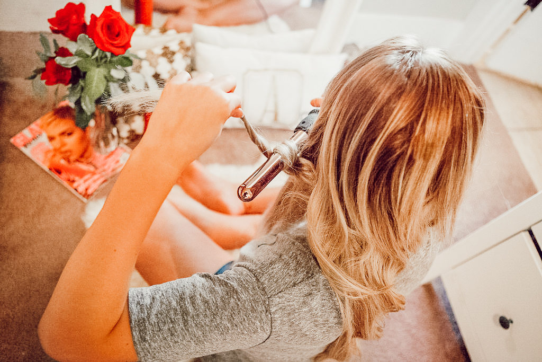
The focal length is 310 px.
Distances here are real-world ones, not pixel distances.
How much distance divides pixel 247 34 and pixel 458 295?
119 cm

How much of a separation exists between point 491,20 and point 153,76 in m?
1.70

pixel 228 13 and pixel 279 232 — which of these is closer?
pixel 279 232

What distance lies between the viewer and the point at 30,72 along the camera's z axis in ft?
3.25

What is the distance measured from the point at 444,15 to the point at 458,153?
1623 millimetres

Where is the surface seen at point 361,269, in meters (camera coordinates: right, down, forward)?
(0.13, 0.13, 0.45)

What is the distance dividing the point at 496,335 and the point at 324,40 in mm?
1141

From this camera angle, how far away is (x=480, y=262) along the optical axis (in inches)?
34.7

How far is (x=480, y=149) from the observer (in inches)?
17.3

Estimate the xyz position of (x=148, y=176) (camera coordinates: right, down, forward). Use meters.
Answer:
(-0.17, -0.01, 0.42)

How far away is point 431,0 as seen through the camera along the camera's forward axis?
150cm

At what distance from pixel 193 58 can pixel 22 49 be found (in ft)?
1.70

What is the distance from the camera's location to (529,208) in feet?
2.40

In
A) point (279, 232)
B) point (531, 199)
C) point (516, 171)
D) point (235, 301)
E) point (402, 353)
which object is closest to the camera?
point (235, 301)

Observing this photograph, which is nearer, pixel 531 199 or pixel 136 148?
pixel 136 148

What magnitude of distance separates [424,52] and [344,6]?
0.91m

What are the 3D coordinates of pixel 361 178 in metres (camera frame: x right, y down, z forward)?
(0.12, 0.00, 0.40)

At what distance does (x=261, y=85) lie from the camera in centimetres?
114

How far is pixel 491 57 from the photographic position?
1.76 m

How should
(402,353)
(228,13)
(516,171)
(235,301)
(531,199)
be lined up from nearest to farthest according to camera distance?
(235,301), (531,199), (402,353), (228,13), (516,171)

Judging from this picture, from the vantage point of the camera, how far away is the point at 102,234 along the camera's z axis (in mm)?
403

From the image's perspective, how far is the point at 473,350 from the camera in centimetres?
93

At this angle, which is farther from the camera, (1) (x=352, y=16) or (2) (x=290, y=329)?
(1) (x=352, y=16)
